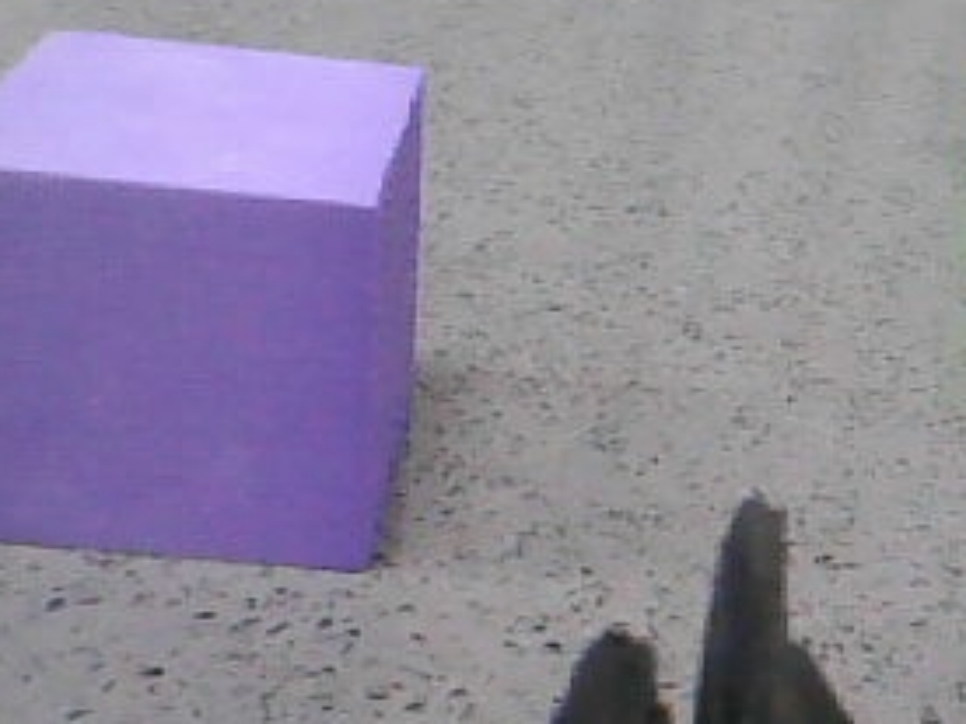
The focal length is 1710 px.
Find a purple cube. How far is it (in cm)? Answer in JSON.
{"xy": [173, 225], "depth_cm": 23.2}
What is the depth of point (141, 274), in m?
0.23
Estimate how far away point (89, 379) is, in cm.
24.1
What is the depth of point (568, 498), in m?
0.28
